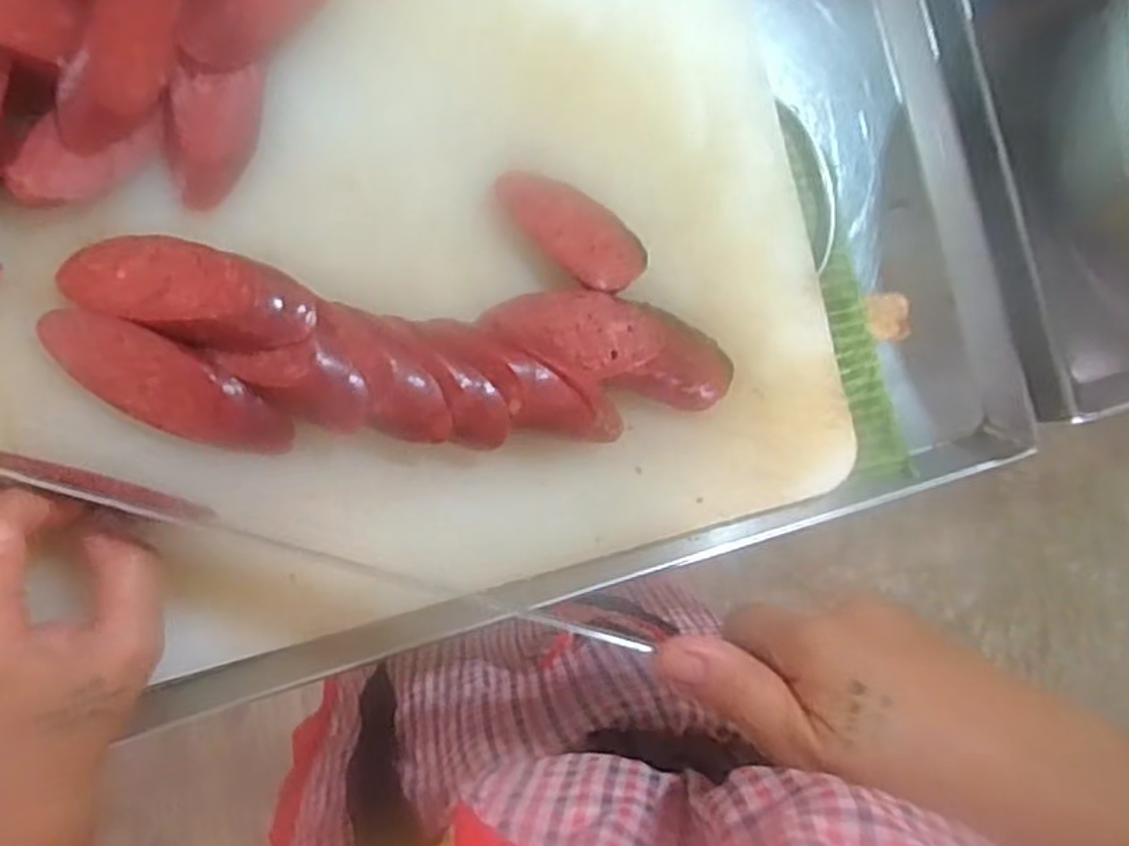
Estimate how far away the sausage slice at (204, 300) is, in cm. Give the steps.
Edge pixels: (71, 255), (312, 331)
Real span ≈ 9.9 cm
Apparent span = √((312 − 71)² + (331 − 255)²) = 253 px
Focal length ≈ 850 px
Distance from the camera = focal length × real span / apparent span = 850 × 9.9 / 253 = 33.3 cm
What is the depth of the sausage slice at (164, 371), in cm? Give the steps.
Edge pixels: (37, 322), (287, 448)
Real span ≈ 11.1 cm
Apparent span = √((287 − 37)² + (448 − 322)²) = 280 px
Distance from the camera = focal length × real span / apparent span = 850 × 11.1 / 280 = 33.7 cm
